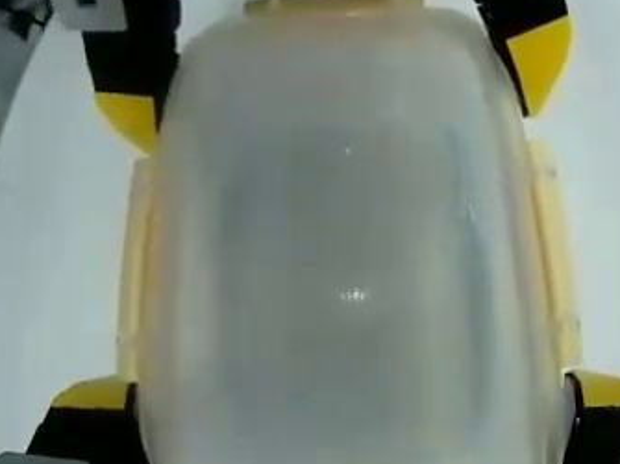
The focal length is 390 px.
Question: depth of the container at (x=350, y=293)
A: 278 mm
B: 141 mm
Answer: B

Question: the depth at the spot at (x=317, y=97)?
A: 581 mm
B: 292 mm
C: 74 mm
D: 146 mm
Answer: D

Question: In this picture, how far from the camera is the spot at (x=293, y=426)?
A: 128 mm
B: 47 mm
C: 77 mm
Answer: A

Question: The spot at (x=282, y=341) — depth?
A: 138 mm
B: 291 mm
Answer: A

